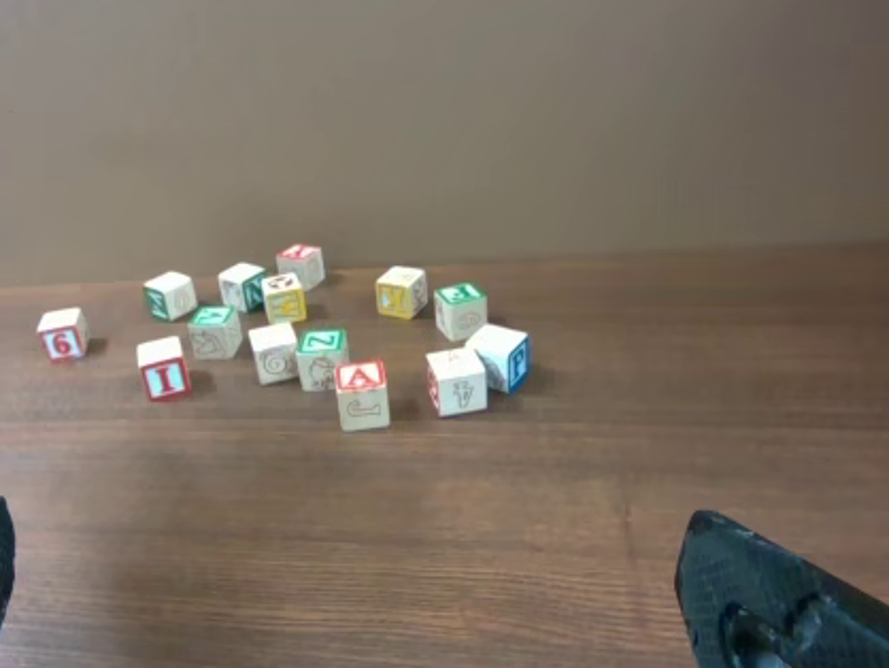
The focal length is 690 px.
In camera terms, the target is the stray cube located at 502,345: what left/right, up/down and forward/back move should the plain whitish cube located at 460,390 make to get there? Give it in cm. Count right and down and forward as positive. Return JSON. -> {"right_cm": 3.0, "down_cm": -2.5, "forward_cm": 2.0}
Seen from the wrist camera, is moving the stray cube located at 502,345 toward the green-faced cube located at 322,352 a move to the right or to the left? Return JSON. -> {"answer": "left"}
